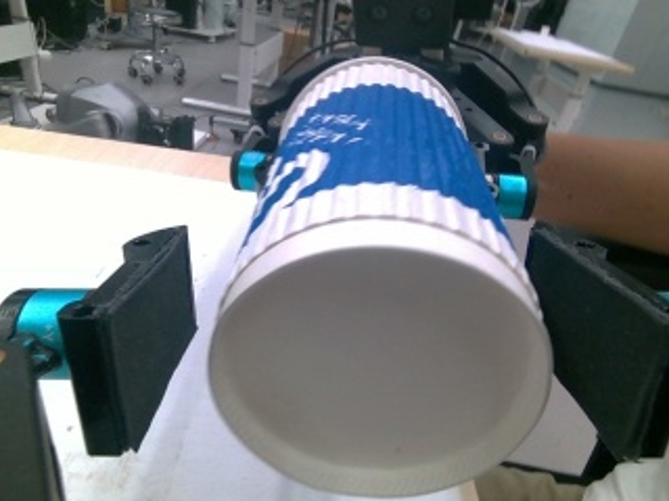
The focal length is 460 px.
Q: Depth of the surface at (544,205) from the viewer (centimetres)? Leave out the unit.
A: 31.5
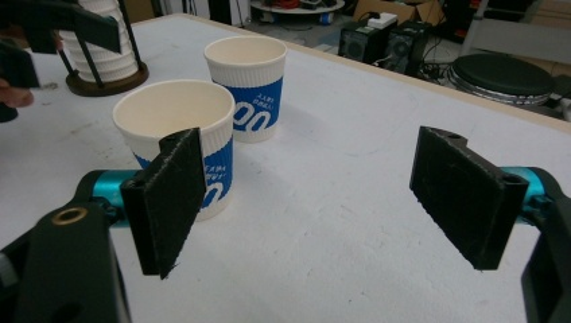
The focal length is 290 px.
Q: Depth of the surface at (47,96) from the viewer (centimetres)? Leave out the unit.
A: 39.1
